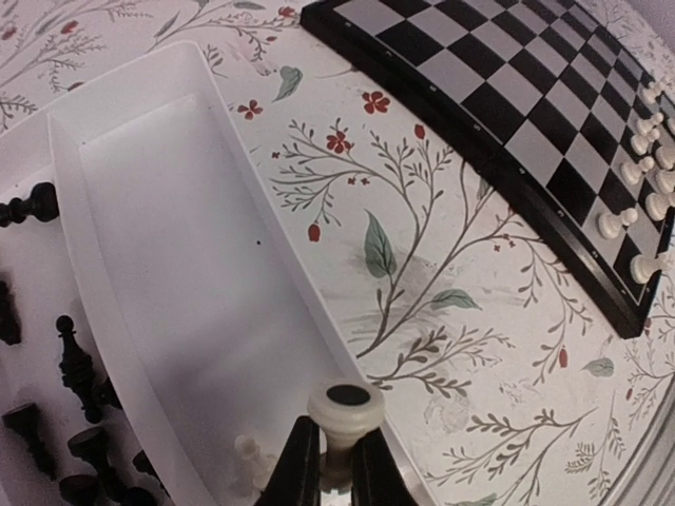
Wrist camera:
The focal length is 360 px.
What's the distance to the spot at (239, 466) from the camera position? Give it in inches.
About 5.0 inches from the camera.
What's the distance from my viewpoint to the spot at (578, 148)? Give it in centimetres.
18.3 centimetres.
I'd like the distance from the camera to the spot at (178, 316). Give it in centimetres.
14.2 centimetres, roughly.
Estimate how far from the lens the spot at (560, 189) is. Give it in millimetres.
It's about 171 millimetres away.
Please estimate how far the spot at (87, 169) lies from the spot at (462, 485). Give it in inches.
Roughly 9.6 inches.
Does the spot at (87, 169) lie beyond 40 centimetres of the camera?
No.
